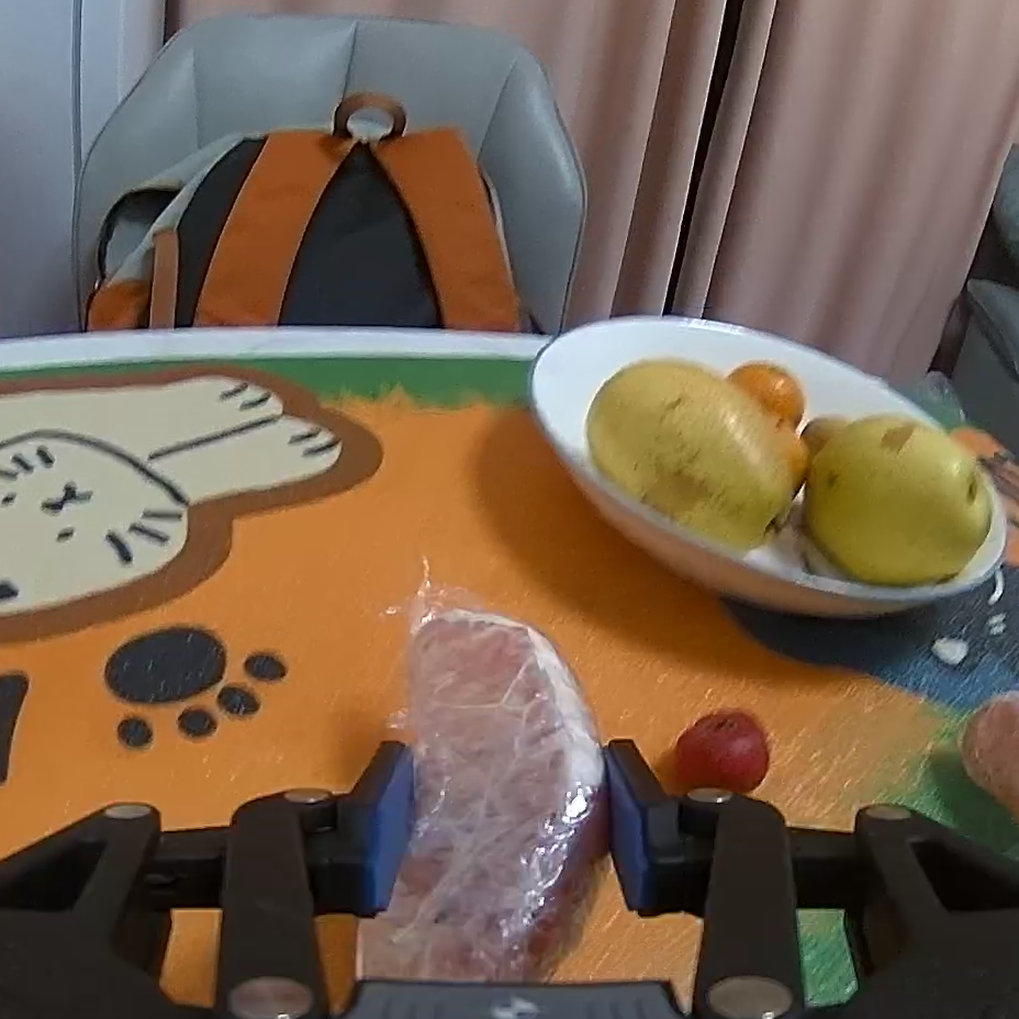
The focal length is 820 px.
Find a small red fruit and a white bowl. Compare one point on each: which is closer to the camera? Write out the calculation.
Small red fruit: pixel (724, 748), depth: about 20.3 cm
White bowl: pixel (577, 361), depth: about 33.8 cm
Compare the depths: 20.3 < 33.8
Answer: small red fruit
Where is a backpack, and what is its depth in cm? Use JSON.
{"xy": [284, 227], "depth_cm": 58.5}
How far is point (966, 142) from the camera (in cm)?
146.8
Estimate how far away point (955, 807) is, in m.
0.220
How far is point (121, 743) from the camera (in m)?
0.198
